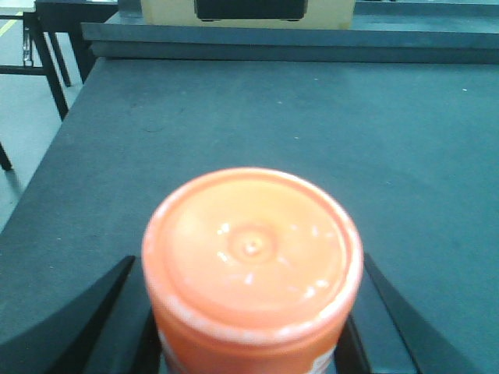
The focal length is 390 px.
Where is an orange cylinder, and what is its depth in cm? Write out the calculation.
Location: (252, 252)
Endpoints: (144, 270), (362, 270)
Size in the image = 362 - 144 = 218 px
Physical size: about 4.8 cm
Depth = focal length * physical size / size in the image = 390 * 4.8 / 218 = 8.6 cm
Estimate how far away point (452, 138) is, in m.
0.697
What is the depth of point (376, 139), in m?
0.688
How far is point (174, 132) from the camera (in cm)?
68.5
